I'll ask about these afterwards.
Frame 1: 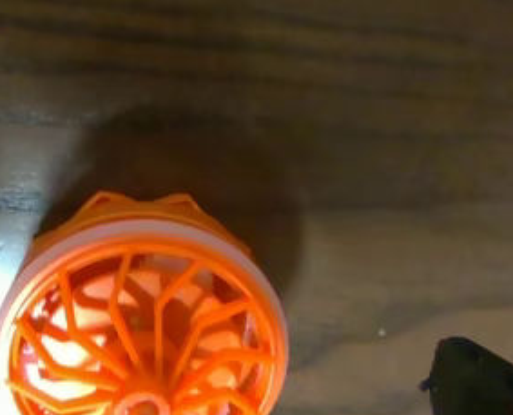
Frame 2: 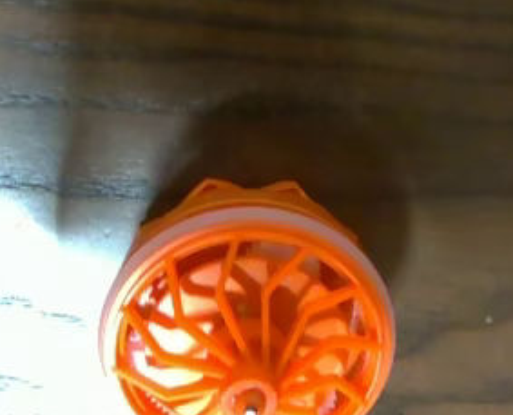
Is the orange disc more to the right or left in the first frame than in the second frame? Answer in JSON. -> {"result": "left"}
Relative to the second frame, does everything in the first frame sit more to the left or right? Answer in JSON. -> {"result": "left"}
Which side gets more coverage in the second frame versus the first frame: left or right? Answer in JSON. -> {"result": "left"}
